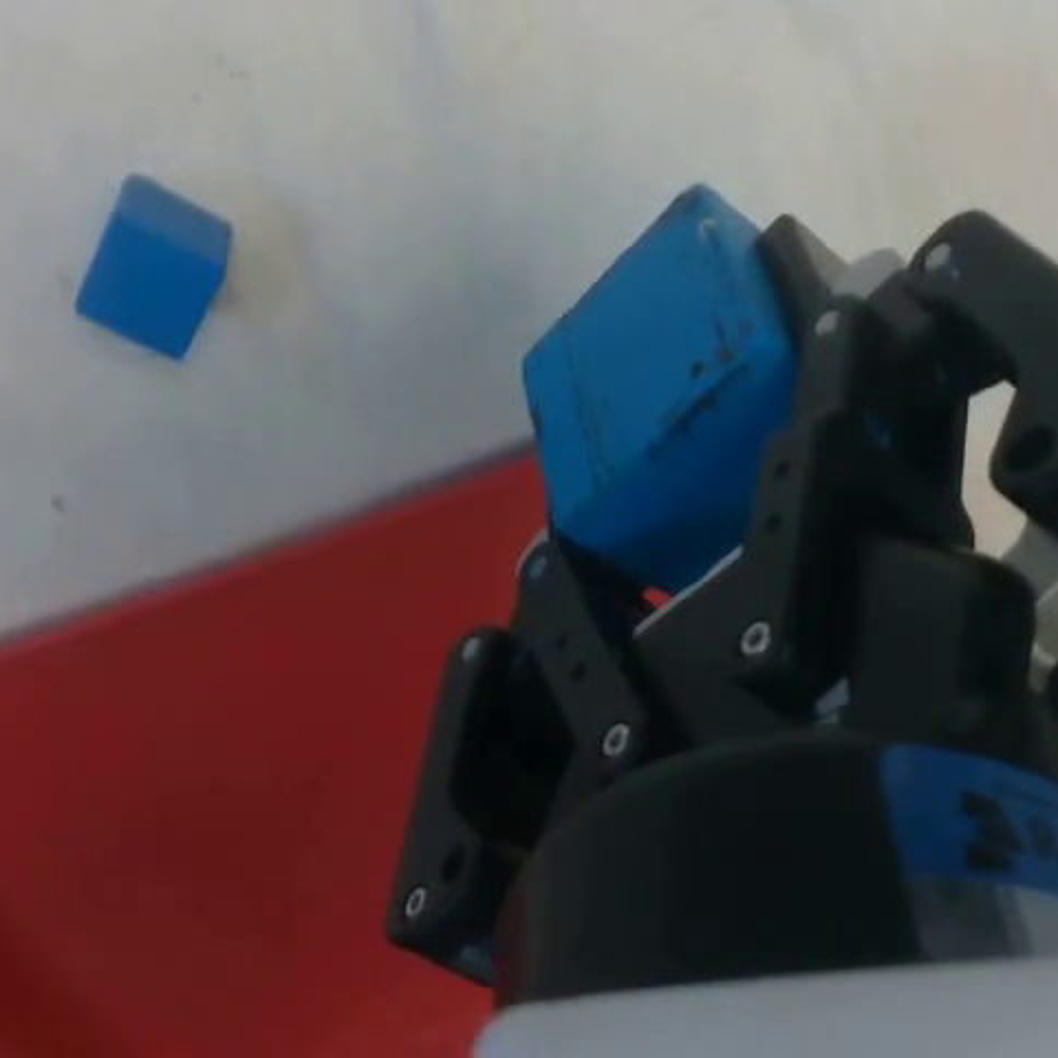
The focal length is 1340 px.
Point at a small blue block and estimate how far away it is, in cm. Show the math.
Location: (159, 265)
Opposite edges: (123, 333), (189, 200)
Apparent size = √((189 - 123)² + (333 - 200)²) = 148 px
True size ≈ 3.8 cm
Distance = focal length × true size / apparent size = 1340 × 3.8 / 148 = 34.4 cm
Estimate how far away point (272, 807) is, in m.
0.459
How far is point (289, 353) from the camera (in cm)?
36.7
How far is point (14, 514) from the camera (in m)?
0.386
